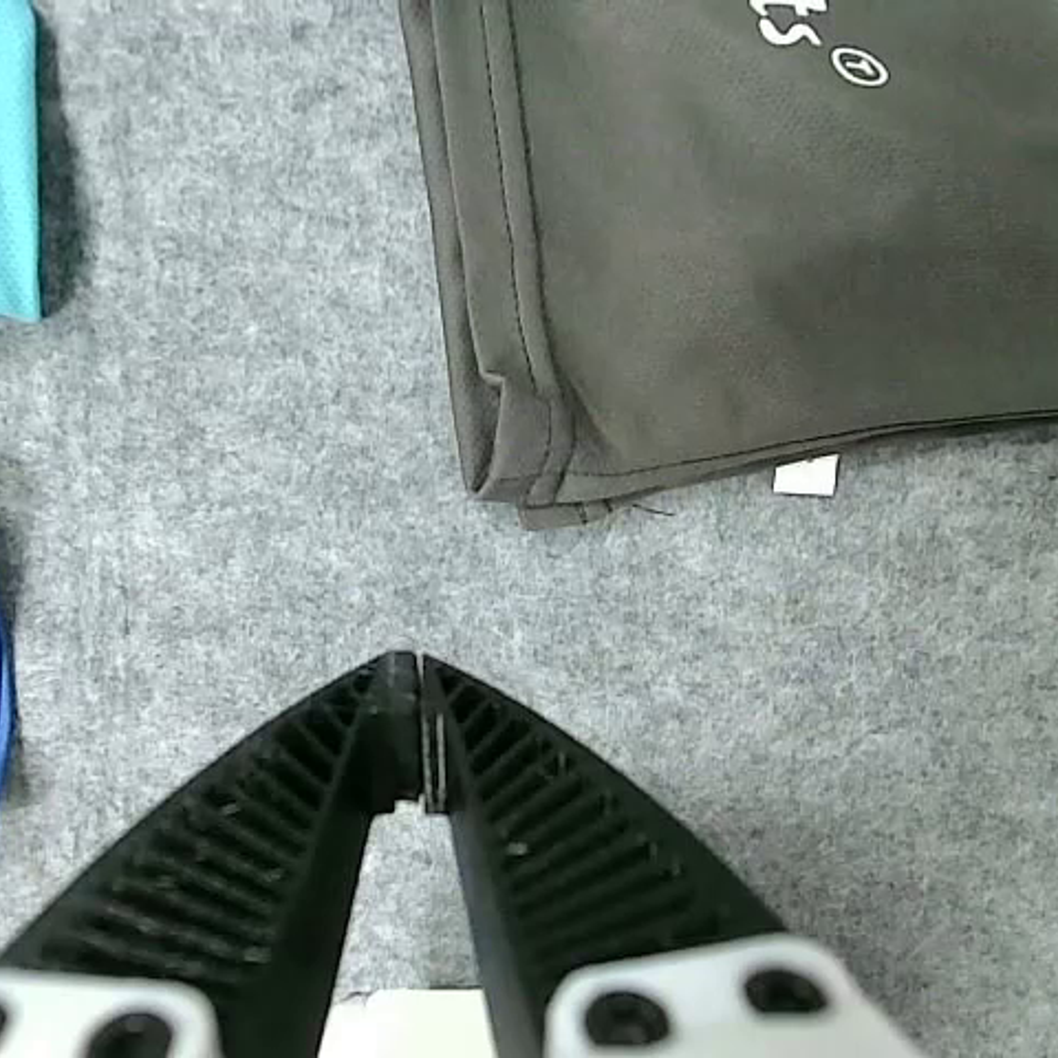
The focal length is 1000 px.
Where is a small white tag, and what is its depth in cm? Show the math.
Position in the image: (814, 474)
Edge pixels: (774, 476), (836, 476)
Apparent size = 836 − 774 = 62 px
Physical size ≈ 1.4 cm
Distance = focal length × physical size / apparent size = 1000 × 1.4 / 62 = 22.6 cm
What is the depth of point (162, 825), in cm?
9.8
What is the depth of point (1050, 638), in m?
0.233
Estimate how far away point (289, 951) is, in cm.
8.7
